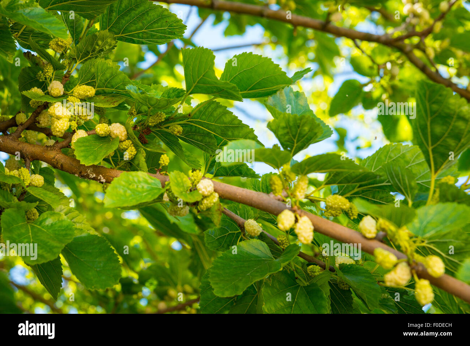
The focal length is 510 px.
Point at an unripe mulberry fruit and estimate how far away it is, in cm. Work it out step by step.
Position in the image: (304, 230)
Edges: (302, 216), (306, 243)
Apparent size = √((306 − 302)² + (243 − 216)²) = 27 px
Physical size ≈ 2.0 cm
Distance from the camera = focal length × physical size ÷ apparent size = 510 × 2.0 ÷ 27 = 37.8 cm
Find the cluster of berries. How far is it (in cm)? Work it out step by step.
Position in the image: (298, 225)
Edges: (279, 214), (313, 236)
Apparent size = √((313 − 279)² + (236 − 214)²) = 40 px
Physical size ≈ 3.0 cm
Distance from the camera = focal length × physical size ÷ apparent size = 510 × 3.0 ÷ 40 = 38.2 cm
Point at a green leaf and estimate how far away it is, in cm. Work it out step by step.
Position in the image: (335, 170)
Edges: (294, 164), (376, 176)
Apparent size = √((376 − 294)² + (176 − 164)²) = 83 px
Physical size ≈ 6.3 cm
Distance from the camera = focal length × physical size ÷ apparent size = 510 × 6.3 ÷ 83 = 38.7 cm
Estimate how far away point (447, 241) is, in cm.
36.6
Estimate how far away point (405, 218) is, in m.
0.359
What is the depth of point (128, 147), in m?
0.452
